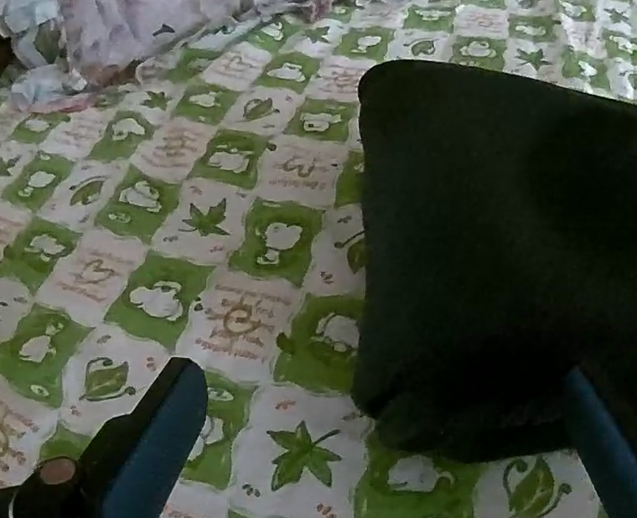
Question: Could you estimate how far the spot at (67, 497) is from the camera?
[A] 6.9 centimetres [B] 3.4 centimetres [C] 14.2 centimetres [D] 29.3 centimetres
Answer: [A] 6.9 centimetres

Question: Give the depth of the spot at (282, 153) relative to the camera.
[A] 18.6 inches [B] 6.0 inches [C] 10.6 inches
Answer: [C] 10.6 inches

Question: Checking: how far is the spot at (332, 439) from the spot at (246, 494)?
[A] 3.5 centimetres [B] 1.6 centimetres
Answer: [A] 3.5 centimetres

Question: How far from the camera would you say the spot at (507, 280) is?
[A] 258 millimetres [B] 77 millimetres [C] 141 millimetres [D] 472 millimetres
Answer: [C] 141 millimetres

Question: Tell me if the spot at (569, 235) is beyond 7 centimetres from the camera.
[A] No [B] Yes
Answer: [B] Yes

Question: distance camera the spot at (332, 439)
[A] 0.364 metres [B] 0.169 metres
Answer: [B] 0.169 metres

